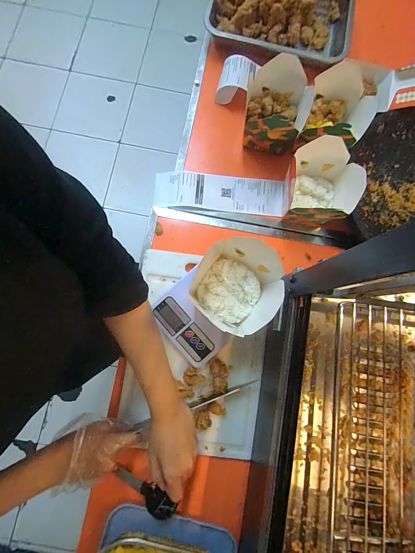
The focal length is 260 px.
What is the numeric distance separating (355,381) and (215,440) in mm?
260

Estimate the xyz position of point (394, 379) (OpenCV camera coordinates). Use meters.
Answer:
(0.261, 0.144, 0.357)

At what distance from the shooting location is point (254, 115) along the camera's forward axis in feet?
1.658

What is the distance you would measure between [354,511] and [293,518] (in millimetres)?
80

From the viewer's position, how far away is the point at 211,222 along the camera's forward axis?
516mm

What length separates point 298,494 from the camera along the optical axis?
33.4cm

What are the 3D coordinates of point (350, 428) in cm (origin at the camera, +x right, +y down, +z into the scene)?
(19.3, 20.4, 34.5)

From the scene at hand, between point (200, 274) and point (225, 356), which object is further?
point (225, 356)

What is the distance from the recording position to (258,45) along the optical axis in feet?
1.768

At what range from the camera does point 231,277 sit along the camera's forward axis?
41.6cm

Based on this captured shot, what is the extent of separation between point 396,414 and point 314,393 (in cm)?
11.7

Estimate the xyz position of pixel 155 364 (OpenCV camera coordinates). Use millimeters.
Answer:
(-72, 121, 350)

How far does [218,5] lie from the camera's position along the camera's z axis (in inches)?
22.06

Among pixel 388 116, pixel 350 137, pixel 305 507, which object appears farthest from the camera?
pixel 388 116

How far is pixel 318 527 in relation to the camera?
1.074 feet

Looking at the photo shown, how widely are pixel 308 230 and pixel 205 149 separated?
27.5 centimetres

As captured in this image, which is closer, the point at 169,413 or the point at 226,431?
the point at 169,413

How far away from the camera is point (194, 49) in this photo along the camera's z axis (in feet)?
5.321

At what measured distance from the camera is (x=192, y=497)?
445 millimetres

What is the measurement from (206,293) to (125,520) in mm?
403

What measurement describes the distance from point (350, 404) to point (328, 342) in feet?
0.286

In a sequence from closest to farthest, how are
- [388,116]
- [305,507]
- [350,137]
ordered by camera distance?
[305,507], [350,137], [388,116]

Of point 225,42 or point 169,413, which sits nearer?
point 169,413
